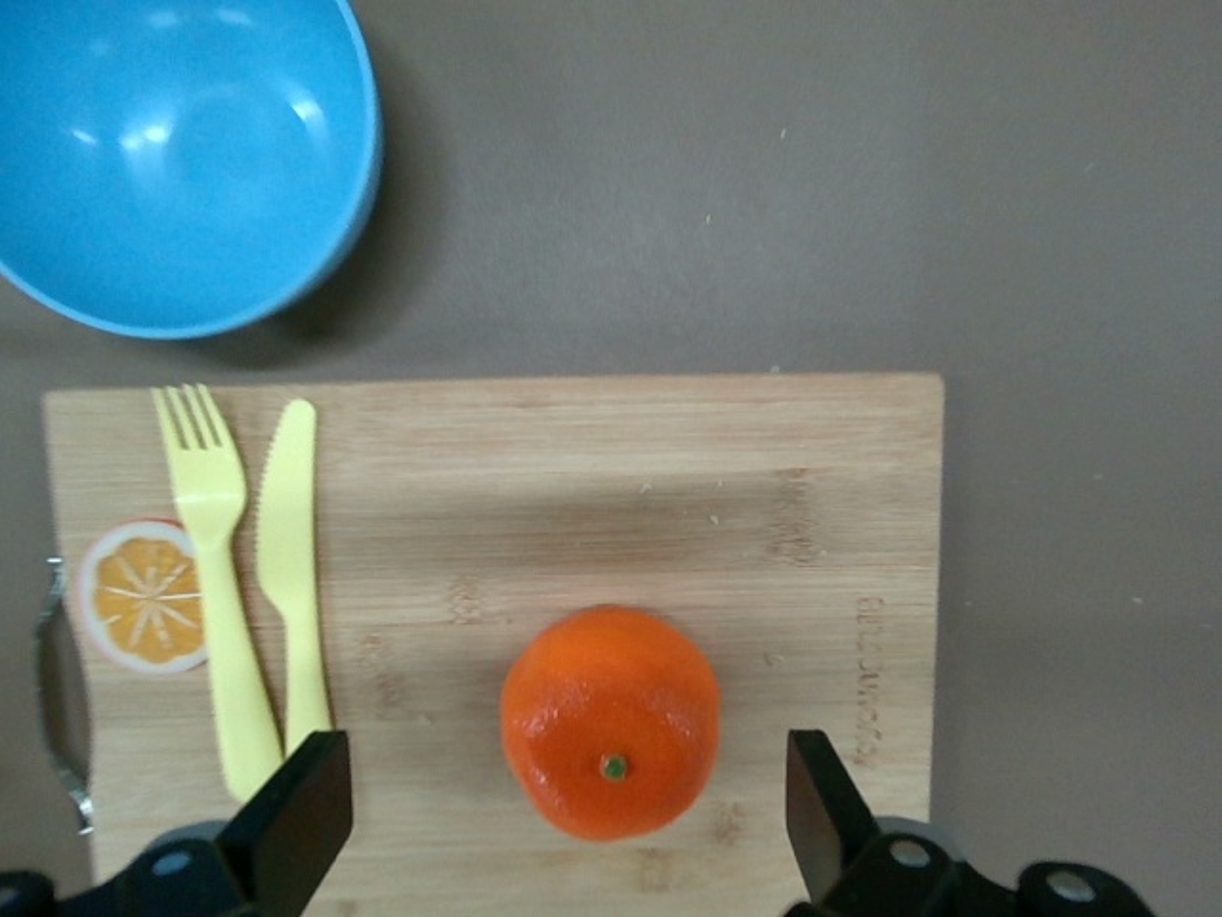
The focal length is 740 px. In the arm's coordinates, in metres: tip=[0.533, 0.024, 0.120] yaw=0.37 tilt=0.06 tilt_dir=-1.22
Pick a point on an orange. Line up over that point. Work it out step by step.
Orange: at (611, 723)
Going straight down, the gripper lands at: (588, 604)
Gap right in the picture ~ 0.008 m
Gap up in the picture ~ -0.026 m
Picture right, in the arm's axes = (cos(yaw), sin(yaw)) = (cos(0.37), sin(0.37)) = (0.932, 0.362)
Picture up, in the arm's axes = (-sin(yaw), cos(yaw)) = (-0.362, 0.932)
Move = gap right * picture right + gap up * picture up = 0.008 * (0.932, 0.362) + (-0.026) * (-0.362, 0.932) = (0.017, -0.021) m
Goal = tip + move = (0.533, 0.024) + (0.017, -0.021) = (0.550, 0.003) m
Length of the move = sqrt(0.017**2 + (-0.021)**2) = 0.027 m
Lined up to begin with (within 0.02 m)? 0.027 >= 0.02, so no
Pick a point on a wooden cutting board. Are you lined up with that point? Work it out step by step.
Wooden cutting board: at (764, 497)
Going straight down, the gripper lands at: (588, 604)
Gap right in the picture ~ 0.066 m
Gap up in the picture ~ 0.032 m
Picture right, in the arm's axes = (cos(yaw), sin(yaw)) = (cos(0.37), sin(0.37)) = (0.932, 0.362)
Picture up, in the arm's axes = (-sin(yaw), cos(yaw)) = (-0.362, 0.932)
Move = gap right * picture right + gap up * picture up = 0.066 * (0.932, 0.362) + 0.032 * (-0.362, 0.932) = (0.050, 0.054) m
Goal = tip + move = (0.533, 0.024) + (0.050, 0.054) = (0.583, 0.078) m
Length of the move = sqrt(0.050**2 + 0.054**2) = 0.074 m
Lined up (within 0.02 m)? 0.074 >= 0.02, so no
